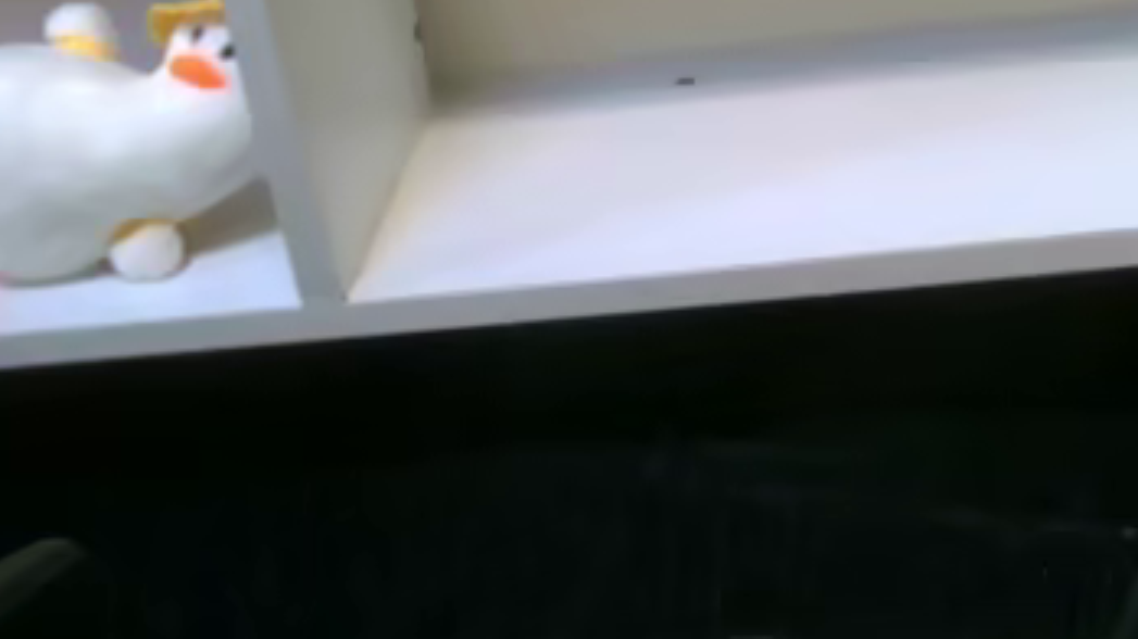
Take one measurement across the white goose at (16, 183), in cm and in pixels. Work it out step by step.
Real size ≈ 7.4 cm
Endpoints: (4, 46), (25, 277)
Size in pixels = √((25 - 4)² + (277 - 46)²) = 232 px
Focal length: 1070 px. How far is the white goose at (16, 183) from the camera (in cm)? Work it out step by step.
Depth = focal length · real size / size in pixels = 1070 · 7.4 / 232 = 34.1 cm
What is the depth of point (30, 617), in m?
0.083
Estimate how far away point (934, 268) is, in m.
0.309
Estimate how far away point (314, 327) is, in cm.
32.1
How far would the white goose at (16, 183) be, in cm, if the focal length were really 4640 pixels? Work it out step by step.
Depth = focal length · real size / size in pixels = 4640 · 7.4 / 232 = 148.0 cm
